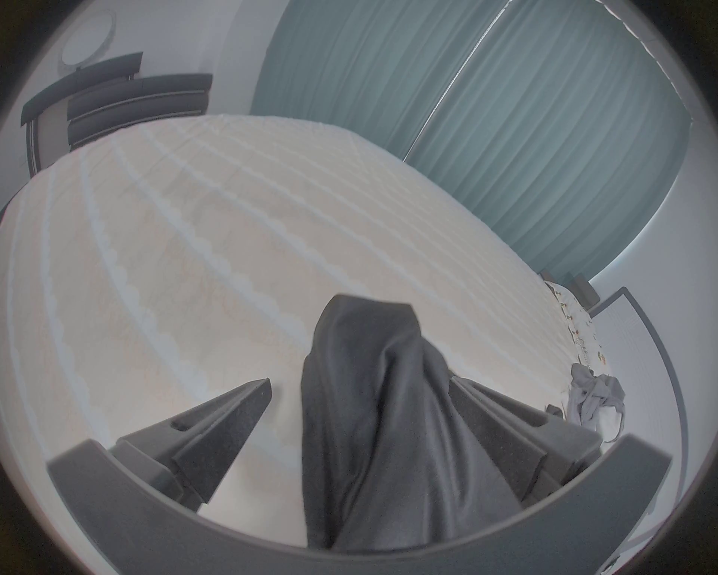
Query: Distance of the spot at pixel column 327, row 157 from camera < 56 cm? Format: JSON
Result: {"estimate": true}
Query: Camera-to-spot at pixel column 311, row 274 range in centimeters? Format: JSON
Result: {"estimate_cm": 18.4}
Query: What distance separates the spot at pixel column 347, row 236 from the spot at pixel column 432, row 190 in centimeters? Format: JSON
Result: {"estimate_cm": 70.2}
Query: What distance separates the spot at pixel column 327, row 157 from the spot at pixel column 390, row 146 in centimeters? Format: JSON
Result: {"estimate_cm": 104.9}
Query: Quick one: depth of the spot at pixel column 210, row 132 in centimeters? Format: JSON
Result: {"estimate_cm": 29.0}
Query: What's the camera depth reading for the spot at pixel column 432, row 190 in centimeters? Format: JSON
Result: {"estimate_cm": 75.5}
